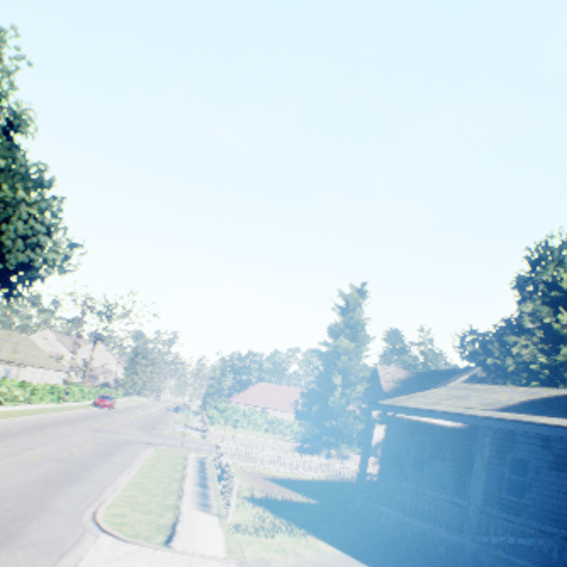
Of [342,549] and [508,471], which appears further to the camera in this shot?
[508,471]

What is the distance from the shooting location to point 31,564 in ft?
30.5

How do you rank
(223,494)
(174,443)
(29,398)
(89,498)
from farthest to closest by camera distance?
(29,398) > (174,443) > (223,494) > (89,498)

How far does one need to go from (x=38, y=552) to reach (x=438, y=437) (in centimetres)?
1651

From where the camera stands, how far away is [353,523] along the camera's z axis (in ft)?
57.5

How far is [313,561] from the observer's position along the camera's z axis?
12639mm

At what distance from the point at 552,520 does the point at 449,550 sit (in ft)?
15.4

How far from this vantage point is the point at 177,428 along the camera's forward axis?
166 ft

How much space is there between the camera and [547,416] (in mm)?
14973

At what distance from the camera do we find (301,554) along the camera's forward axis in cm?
1310

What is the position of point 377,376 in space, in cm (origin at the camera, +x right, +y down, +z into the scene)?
(1197, 1215, 6718)

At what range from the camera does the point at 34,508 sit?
1331 cm

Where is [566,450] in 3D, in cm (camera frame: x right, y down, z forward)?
(937, 560, 1698)

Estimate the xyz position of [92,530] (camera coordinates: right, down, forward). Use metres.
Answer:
(-4.48, 5.86, 12.09)

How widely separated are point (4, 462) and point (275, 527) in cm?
1025

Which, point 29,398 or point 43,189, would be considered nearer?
point 43,189

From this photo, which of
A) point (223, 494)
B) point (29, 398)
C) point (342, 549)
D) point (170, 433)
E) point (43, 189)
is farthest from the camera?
point (29, 398)

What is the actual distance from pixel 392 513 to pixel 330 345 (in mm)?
31786

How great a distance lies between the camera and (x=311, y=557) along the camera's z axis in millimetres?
12930

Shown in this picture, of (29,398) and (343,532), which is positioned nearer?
(343,532)

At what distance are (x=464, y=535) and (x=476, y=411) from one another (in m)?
3.79

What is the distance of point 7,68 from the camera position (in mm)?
38048

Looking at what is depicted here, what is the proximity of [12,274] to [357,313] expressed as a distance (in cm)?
2797
